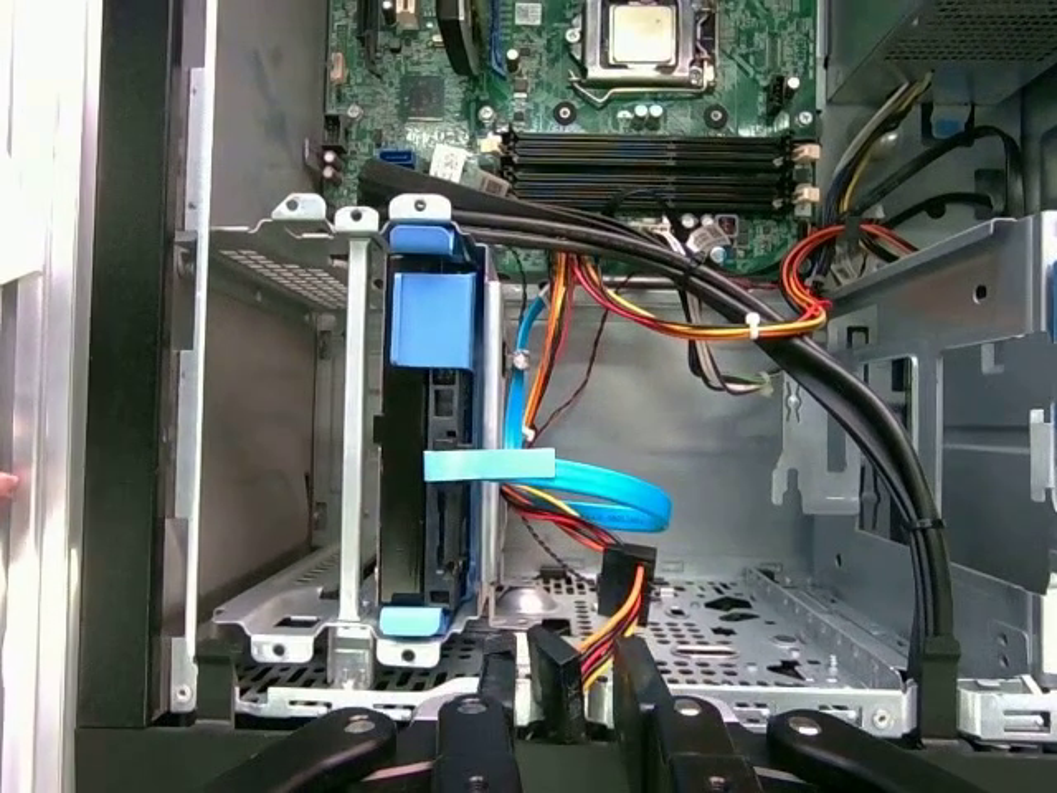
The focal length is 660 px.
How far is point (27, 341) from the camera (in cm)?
34.5
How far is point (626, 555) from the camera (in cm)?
18.8
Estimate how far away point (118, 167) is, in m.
0.166
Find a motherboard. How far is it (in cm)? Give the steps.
Pixel: (663, 111)
Endpoints: (324, 137), (813, 137)
Size in the image = 813 - 324 = 489 px
Physical size ≈ 24.1 cm
Distance from the camera = focal length × physical size / size in the image = 660 × 24.1 / 489 = 32.5 cm
